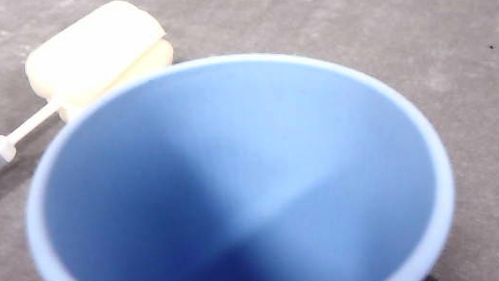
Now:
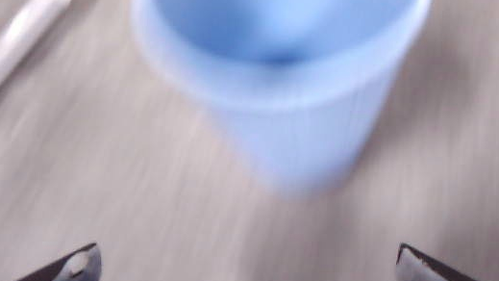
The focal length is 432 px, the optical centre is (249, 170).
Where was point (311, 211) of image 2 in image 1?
out of view
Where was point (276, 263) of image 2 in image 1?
out of view
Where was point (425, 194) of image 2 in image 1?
out of view
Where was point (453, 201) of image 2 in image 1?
out of view
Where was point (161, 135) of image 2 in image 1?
out of view
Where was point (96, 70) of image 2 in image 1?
[21, 243]
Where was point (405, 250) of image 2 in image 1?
on the gripper
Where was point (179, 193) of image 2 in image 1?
out of view
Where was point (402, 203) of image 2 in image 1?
out of view
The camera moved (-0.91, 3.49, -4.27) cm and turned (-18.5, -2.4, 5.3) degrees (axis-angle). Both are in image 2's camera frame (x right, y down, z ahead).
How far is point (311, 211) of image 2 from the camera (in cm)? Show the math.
Same point in image 1: out of view, so can't triangulate
Depth: about 20.2 cm
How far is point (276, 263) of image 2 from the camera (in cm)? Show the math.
Same point in image 1: out of view, so can't triangulate
Depth: about 19.5 cm
